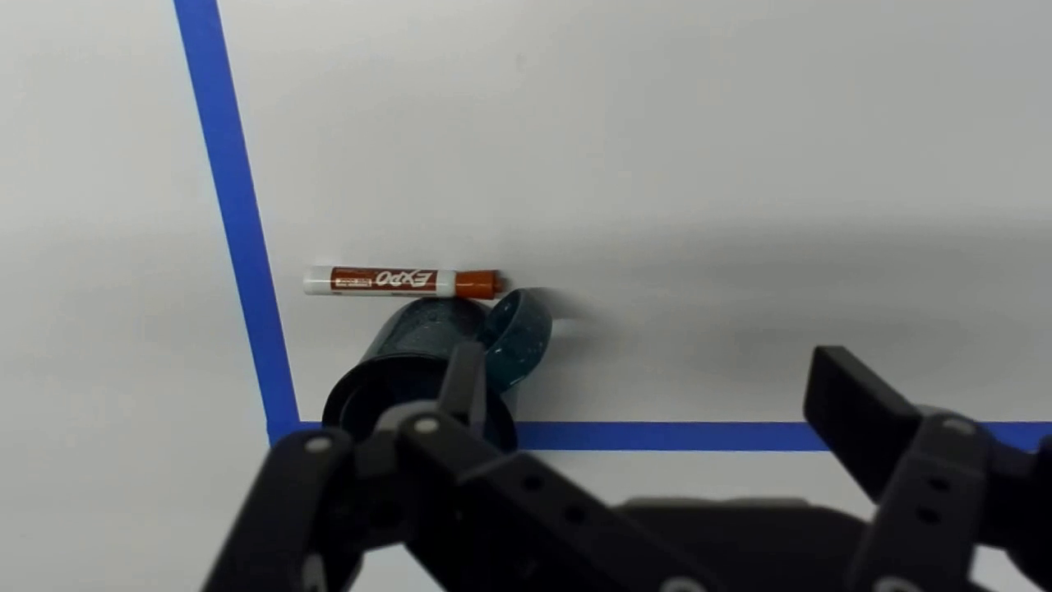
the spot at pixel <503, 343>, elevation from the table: 3 in.
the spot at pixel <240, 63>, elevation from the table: 0 in.
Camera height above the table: 14 in.
